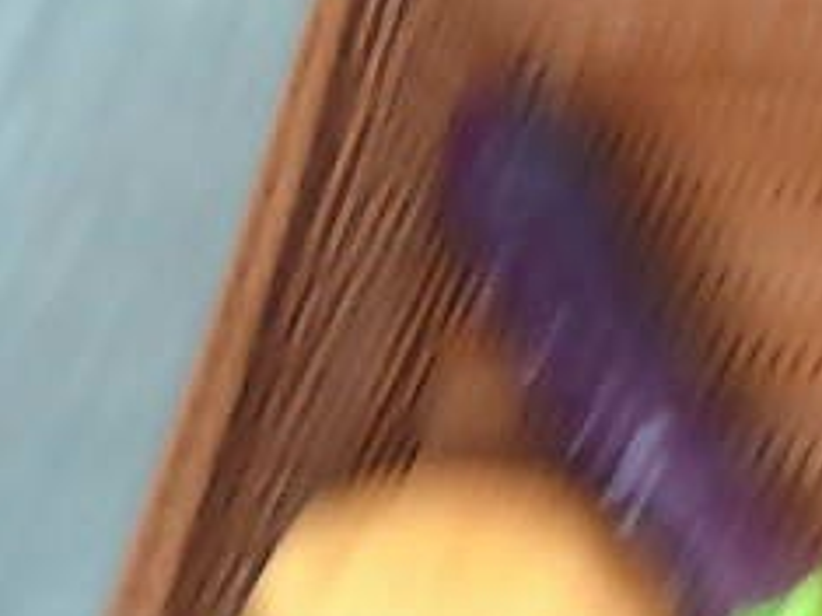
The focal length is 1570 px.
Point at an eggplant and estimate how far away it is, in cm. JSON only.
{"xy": [533, 215], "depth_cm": 35.6}
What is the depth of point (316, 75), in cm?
37.0
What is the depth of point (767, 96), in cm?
40.2
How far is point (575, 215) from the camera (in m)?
0.354
